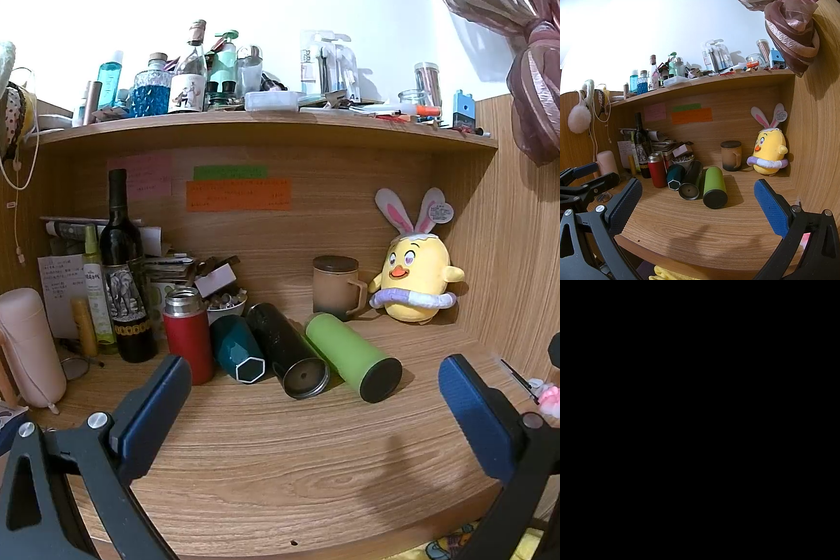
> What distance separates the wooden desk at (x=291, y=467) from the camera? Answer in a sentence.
Looking through the camera, the wooden desk at (x=291, y=467) is about 25.8 cm away.
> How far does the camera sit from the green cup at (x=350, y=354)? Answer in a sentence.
The photo places the green cup at (x=350, y=354) at a depth of 36.7 cm.
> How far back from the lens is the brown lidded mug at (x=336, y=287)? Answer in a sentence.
Relative to the camera, the brown lidded mug at (x=336, y=287) sits at a depth of 55.1 cm.
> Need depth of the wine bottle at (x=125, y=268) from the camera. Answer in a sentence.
Measured from the camera, the wine bottle at (x=125, y=268) is 39.1 cm away.
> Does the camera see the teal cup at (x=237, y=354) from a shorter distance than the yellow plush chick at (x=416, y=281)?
Yes
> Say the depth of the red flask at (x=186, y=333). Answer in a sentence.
In this image, the depth of the red flask at (x=186, y=333) is roughly 36.4 cm.
